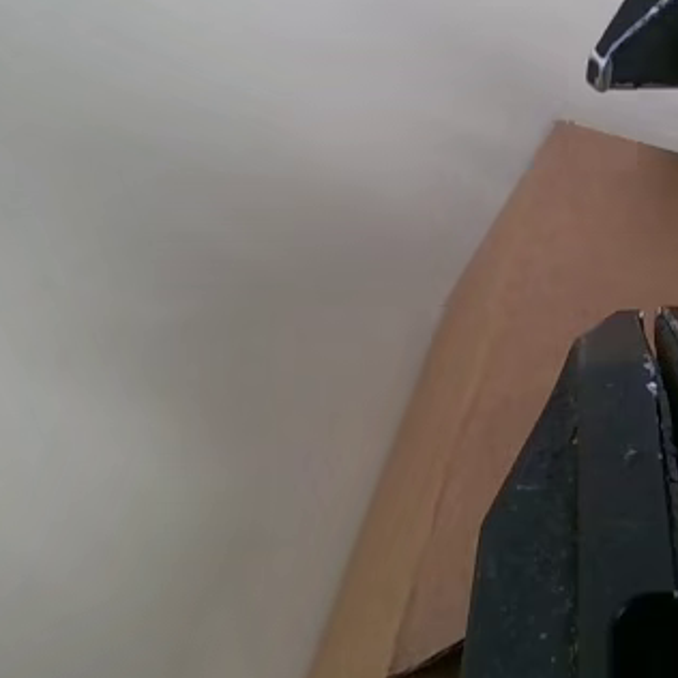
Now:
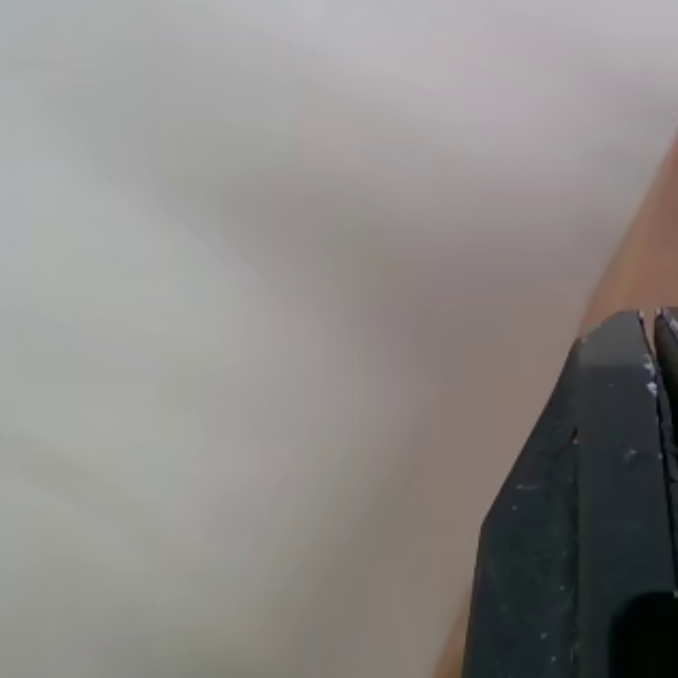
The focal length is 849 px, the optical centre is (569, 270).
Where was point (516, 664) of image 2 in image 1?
on the gripper
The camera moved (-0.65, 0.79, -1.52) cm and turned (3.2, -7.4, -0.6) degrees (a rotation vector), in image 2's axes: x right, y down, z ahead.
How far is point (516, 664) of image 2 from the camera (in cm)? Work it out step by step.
Match in image 1: it moves with the camera, so can't triangulate
Depth by eye: about 5.5 cm
